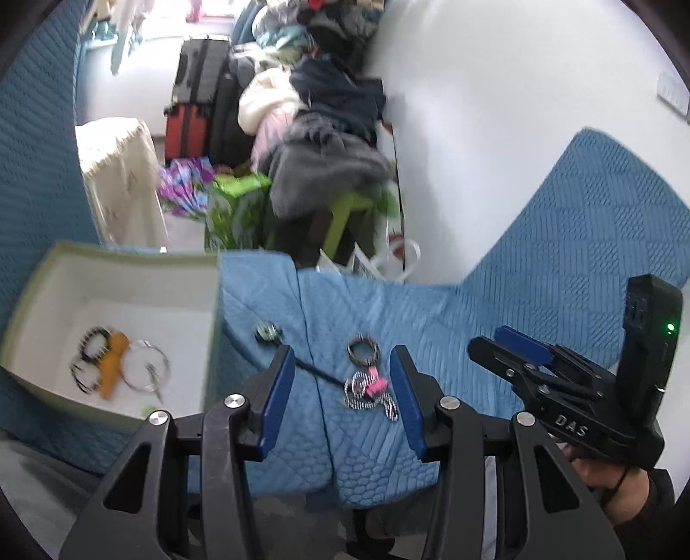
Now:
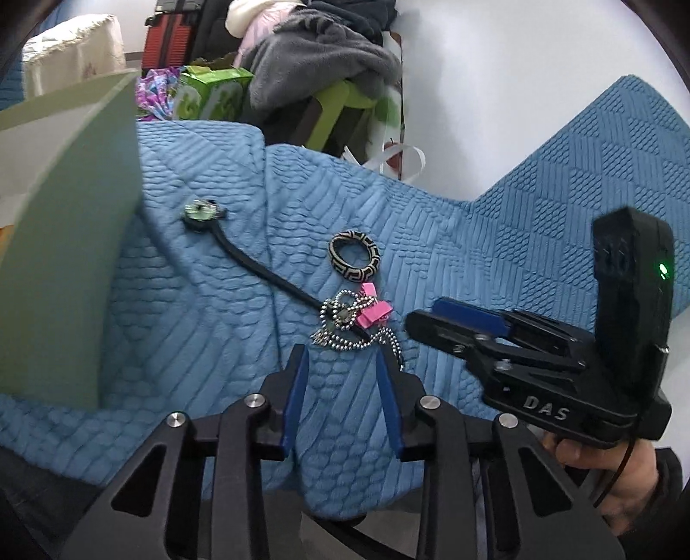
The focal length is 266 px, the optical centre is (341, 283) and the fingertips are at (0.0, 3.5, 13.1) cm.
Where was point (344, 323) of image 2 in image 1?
[359, 393]
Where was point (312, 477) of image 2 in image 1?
[342, 480]
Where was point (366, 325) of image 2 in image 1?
[371, 394]
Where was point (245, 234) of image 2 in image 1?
[294, 345]
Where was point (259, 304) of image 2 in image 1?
[309, 386]
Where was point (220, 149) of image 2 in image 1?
[268, 281]
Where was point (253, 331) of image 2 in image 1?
[307, 401]
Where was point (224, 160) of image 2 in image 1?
[273, 291]
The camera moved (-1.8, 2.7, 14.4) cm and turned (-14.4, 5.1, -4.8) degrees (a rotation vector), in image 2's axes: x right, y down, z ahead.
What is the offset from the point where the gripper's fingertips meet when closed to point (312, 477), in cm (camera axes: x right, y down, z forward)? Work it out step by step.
In image 1: (342, 480)
Lens distortion: too large to triangulate
Estimated depth: about 13.2 cm
Right of the camera: about -1.9 cm
Down from the camera: about 12.1 cm
From the fingertips = (right, down, depth) - fingertips = (-1.9, 12.1, 13.2) - (0.0, 3.5, 13.1) = (-1.9, 8.6, 0.1) cm
Would the fingertips close on that exact spot? no
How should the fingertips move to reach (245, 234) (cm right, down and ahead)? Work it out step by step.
In image 1: (294, 345)
Lens distortion: too large to triangulate
Estimated depth: about 19.5 cm
Right of the camera: about -7.5 cm
Down from the camera: about -3.8 cm
From the fingertips = (right, down, depth) - fingertips = (-7.5, -3.8, 19.5) - (0.0, 3.5, 13.1) = (-7.5, -7.3, 6.4) cm
Would the fingertips close on that exact spot? no
